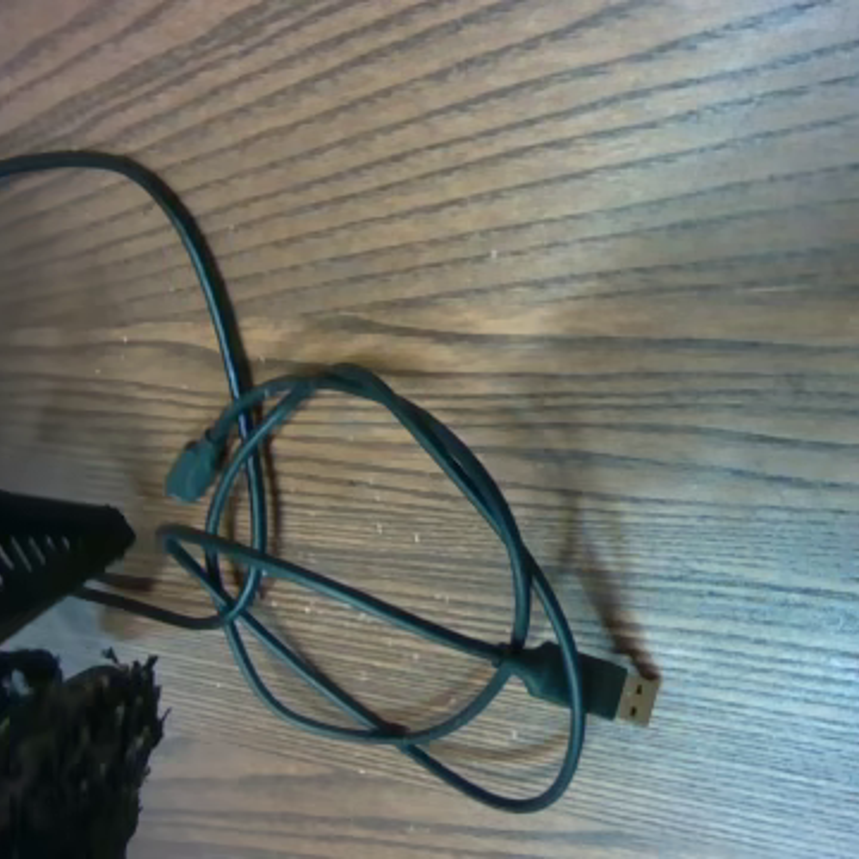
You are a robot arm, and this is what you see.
Left/right offset of the small plug at pixel <192, 476> with respect to the end effector, in inches?
The side-to-side move that centers the gripper on the small plug at pixel <192, 476> is 4.4 inches to the left.
